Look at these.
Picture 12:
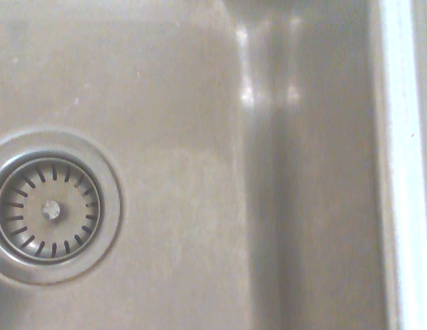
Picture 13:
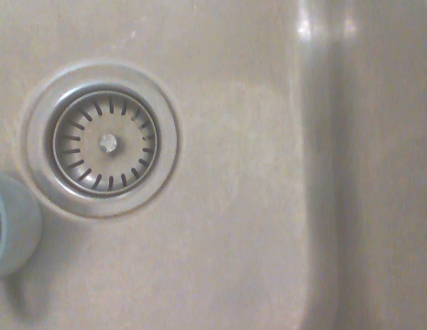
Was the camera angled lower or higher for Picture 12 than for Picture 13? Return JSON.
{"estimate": "higher"}

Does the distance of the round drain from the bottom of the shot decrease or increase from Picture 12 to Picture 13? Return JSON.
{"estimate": "increase"}

